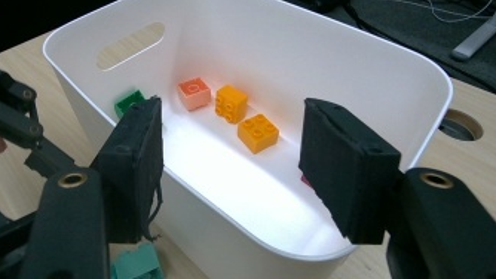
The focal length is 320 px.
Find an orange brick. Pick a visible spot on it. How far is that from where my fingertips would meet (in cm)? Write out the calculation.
Where the fingertips would meet: pixel (230, 119), depth ≈ 11.2 cm
Orange brick: pixel (259, 132), depth ≈ 33.4 cm
Ahead = object depth - fingertip depth = 33.4 - 11.2 = 22.2 cm
Right of the fingertips ≈ 4.8 cm
Down from the fingertips ≈ 2.7 cm
Distance = √(ahead² + right² + down²) = √(22.2² + 4.8² + 2.7²) = 22.9 cm
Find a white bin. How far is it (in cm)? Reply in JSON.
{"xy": [303, 67], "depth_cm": 30.0}
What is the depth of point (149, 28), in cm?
53.4
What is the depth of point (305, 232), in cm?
28.0
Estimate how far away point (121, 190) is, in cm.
6.9
